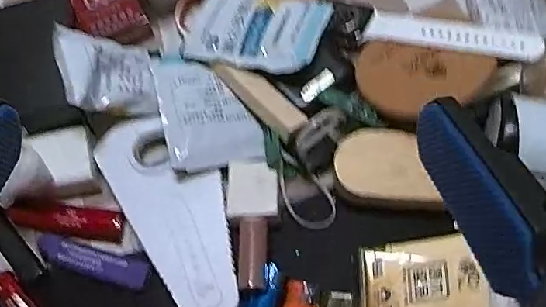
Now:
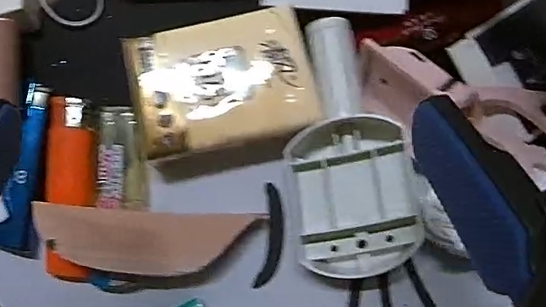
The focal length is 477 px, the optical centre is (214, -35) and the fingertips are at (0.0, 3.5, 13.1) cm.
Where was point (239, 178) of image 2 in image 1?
out of view
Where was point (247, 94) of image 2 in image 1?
[445, 294]
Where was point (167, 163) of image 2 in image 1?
out of view
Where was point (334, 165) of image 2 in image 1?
out of view
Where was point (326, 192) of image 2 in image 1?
out of view
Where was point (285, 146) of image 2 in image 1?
out of view
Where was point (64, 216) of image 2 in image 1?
out of view
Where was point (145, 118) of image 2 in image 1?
[371, 306]
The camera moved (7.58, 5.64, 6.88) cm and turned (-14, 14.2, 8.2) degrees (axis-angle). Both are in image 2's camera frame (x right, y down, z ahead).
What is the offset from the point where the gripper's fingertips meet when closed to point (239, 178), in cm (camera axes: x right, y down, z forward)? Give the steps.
Same point in image 1: out of view, so can't triangulate
Estimated depth ≈ 18.5 cm
Right of the camera ≈ 1.0 cm
Down from the camera ≈ 8.9 cm
From the fingertips = (right, down, depth) − fingertips = (1.0, 8.9, 18.5) − (0.0, 3.5, 13.1) = (1.0, 5.4, 5.4) cm
Between the fingers? no
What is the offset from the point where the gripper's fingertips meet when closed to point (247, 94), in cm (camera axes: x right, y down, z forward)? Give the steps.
Same point in image 1: (445, 294)
Lens distortion: too large to triangulate
Estimated depth ≈ 17.8 cm
Right of the camera = (x − centre x) × depth / focal length = (247 − 214) × 17.8 / 477 = 1.2 cm
Down from the camera = (y − centre y) × depth / focal length = (94 − (-35)) × 17.8 / 477 = 4.8 cm
From the fingertips = (right, down, depth) − fingertips = (1.2, 4.8, 17.8) − (0.0, 3.5, 13.1) = (1.2, 1.3, 4.7) cm
Between the fingers? no
